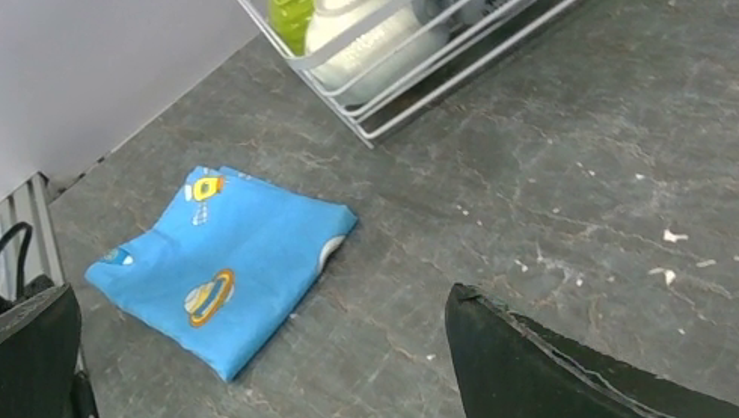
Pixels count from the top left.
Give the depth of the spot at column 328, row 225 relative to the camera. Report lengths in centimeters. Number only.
45.9
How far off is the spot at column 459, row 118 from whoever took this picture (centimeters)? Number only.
49.7
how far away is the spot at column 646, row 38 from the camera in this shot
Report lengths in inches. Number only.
18.5
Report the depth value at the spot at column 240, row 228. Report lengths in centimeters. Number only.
49.6
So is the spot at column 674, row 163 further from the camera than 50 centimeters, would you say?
No
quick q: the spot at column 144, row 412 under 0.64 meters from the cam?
Yes
